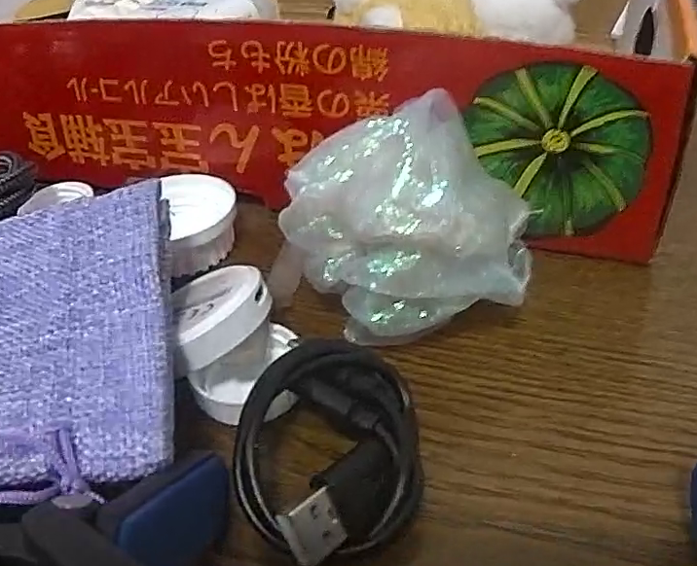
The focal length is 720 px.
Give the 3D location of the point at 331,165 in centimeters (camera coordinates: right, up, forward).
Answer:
(-0.5, 2.9, 18.2)

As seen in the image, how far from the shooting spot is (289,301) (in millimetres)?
213

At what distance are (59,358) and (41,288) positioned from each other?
0.090 ft

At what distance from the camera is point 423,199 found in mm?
171

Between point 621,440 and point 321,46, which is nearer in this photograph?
point 621,440

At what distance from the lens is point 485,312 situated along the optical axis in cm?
20.6

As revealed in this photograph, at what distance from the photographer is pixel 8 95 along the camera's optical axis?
0.846 feet

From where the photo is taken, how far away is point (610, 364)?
0.187 meters

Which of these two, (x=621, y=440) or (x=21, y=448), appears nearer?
(x=21, y=448)

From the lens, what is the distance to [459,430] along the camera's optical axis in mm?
173

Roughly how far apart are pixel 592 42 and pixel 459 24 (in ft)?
0.466

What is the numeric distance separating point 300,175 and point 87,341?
0.069 m

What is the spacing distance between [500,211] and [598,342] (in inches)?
1.93

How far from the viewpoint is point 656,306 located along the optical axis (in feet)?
0.672

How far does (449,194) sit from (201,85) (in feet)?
0.329

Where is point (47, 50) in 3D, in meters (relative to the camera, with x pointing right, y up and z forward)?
(-0.111, 0.082, 0.237)

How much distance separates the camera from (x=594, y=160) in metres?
0.201

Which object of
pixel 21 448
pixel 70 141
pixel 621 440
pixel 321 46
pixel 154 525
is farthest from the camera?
pixel 70 141

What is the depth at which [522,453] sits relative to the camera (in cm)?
16.6

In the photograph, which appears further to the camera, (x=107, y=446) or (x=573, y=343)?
(x=573, y=343)

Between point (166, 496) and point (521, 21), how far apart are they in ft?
0.915

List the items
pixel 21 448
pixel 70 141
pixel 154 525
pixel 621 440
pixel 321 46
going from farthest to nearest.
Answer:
pixel 70 141, pixel 321 46, pixel 621 440, pixel 21 448, pixel 154 525

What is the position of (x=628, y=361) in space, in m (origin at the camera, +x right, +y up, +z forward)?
(0.076, -0.022, 0.188)
